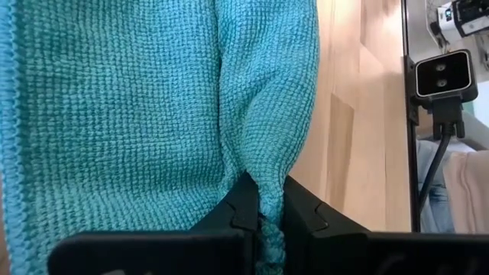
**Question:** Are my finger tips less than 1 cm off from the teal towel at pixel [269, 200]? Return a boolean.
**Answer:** False

